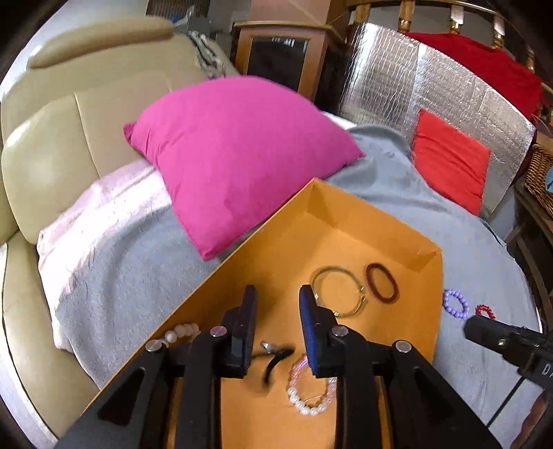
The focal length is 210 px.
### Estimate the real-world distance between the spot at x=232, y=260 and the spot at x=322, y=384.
5.5 inches

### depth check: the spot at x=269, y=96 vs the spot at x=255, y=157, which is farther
The spot at x=269, y=96

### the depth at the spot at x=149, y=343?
2.6 inches

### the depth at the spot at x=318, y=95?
34.7 inches

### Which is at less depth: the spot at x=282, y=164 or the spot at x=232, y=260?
The spot at x=232, y=260

